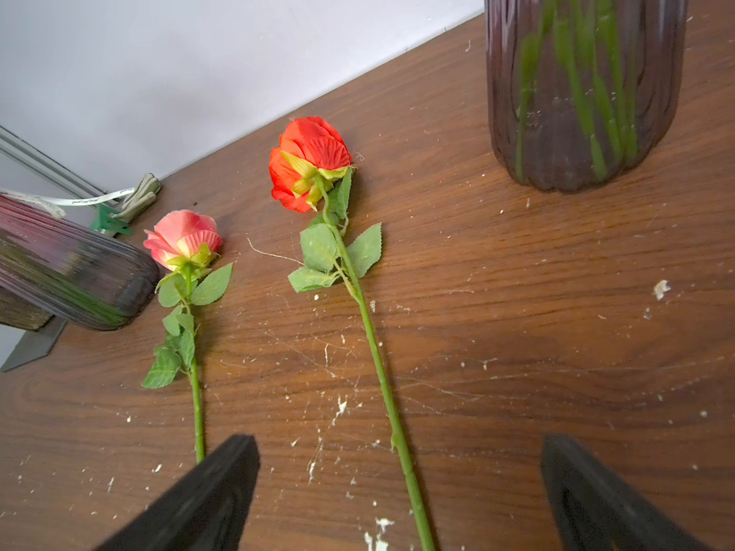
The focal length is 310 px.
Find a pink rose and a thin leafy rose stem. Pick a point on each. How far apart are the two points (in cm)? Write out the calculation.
Pink rose: at (183, 230), depth ≈ 34.0 cm
Thin leafy rose stem: at (400, 442), depth ≈ 17.0 cm
Gap in the image plane ≈ 26.4 cm
Depth gap = 34.0 − 17.0 = 17.0 cm
Total distance = √(gap in the image plane² + depth gap²) = √(26.4² + 17.0²) = 31.4 cm
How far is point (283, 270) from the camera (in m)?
0.304
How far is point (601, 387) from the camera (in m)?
0.146
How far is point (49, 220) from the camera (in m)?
0.328
